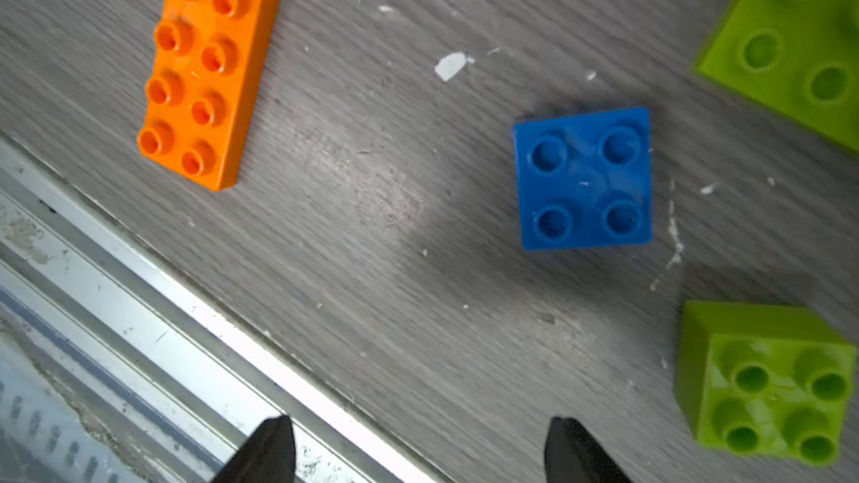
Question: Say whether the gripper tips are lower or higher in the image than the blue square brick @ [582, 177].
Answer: Lower

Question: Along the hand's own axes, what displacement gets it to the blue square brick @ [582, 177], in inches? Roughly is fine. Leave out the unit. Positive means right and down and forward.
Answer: 1, -2, 1

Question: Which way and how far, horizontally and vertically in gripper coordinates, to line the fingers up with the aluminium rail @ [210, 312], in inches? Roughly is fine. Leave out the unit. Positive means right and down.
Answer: -3, 1

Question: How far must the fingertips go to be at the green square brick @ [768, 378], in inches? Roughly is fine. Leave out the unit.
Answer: 3

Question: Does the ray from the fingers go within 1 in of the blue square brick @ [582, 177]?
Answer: No

